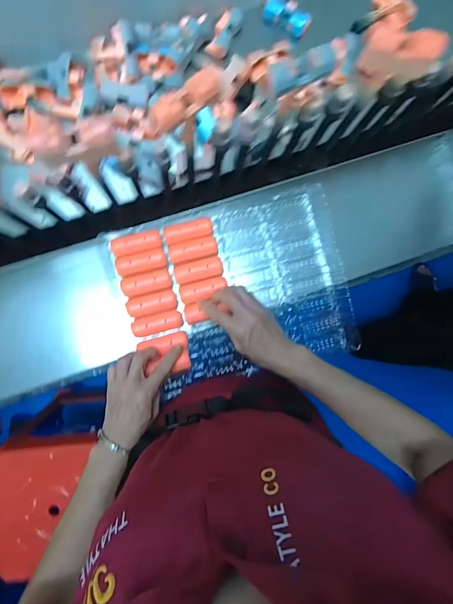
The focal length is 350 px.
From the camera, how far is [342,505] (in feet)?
0.806

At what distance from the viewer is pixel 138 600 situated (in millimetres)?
198

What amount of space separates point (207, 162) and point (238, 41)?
11.36 inches

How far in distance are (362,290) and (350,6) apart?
3.648ft

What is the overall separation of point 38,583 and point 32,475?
0.445 meters

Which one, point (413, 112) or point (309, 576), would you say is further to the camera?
point (413, 112)

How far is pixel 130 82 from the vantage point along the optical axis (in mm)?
554

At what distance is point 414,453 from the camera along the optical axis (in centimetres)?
40.4

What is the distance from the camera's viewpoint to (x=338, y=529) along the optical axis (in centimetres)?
22.4

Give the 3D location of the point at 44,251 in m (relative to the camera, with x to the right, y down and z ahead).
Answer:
(-0.292, -0.081, 0.564)

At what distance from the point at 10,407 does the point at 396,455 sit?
4.389 feet

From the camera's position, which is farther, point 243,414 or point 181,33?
point 181,33

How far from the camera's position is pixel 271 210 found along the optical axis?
566 mm

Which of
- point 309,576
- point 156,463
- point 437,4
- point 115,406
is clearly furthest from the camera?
point 437,4

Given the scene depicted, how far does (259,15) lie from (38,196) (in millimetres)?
518

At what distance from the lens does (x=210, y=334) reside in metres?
0.540

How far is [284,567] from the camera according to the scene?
0.644 ft

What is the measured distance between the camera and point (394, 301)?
60.10 inches

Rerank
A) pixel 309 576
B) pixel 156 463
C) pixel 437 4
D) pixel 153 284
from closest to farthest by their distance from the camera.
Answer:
1. pixel 309 576
2. pixel 156 463
3. pixel 153 284
4. pixel 437 4

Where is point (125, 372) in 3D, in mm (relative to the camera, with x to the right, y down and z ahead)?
(-137, 96, 480)

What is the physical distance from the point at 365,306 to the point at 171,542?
1.538 meters

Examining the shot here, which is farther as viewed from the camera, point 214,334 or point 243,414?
point 214,334

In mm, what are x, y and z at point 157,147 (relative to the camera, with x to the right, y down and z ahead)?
(-77, -174, 395)
